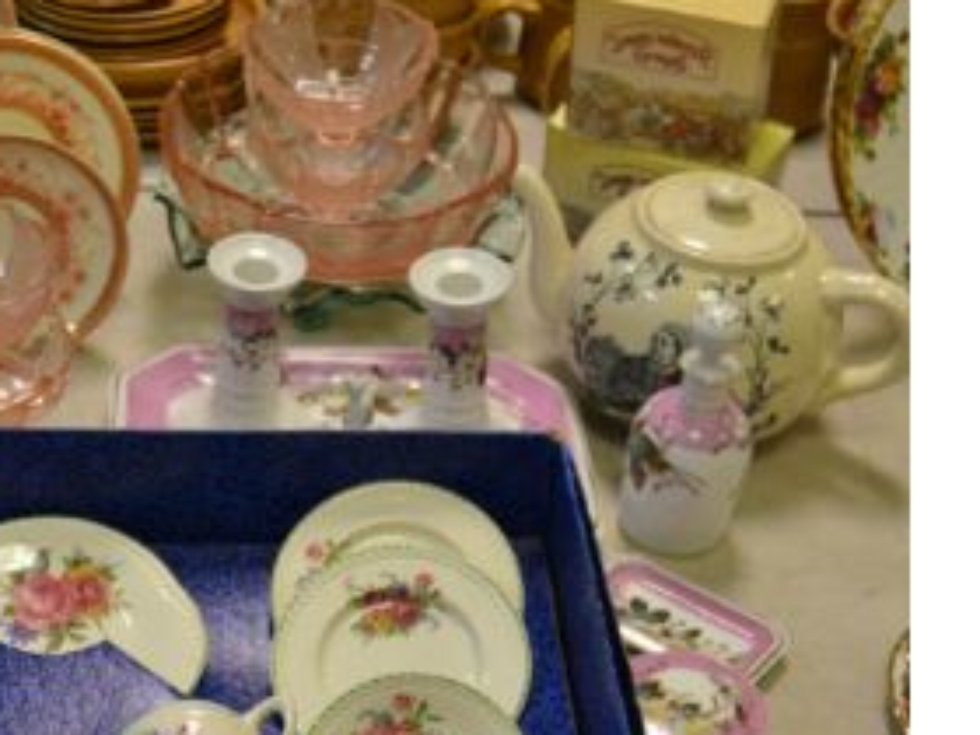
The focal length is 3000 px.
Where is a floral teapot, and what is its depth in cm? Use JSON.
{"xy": [694, 257], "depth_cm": 167.4}
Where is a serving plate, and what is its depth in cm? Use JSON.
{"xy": [876, 120], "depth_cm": 155.9}
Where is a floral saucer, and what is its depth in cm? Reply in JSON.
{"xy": [43, 603], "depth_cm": 154.2}
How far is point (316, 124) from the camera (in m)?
1.857
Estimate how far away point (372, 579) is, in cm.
152.2
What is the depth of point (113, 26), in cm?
193.3
